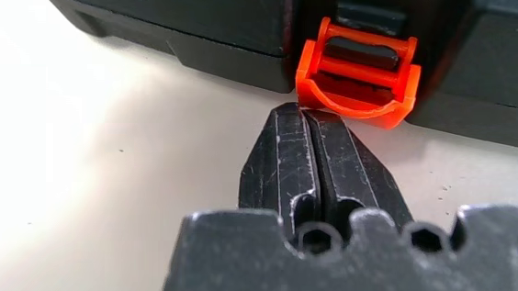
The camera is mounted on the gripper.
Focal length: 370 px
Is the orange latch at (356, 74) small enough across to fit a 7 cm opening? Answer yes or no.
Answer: yes
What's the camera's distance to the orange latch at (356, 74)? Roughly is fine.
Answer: 9 cm
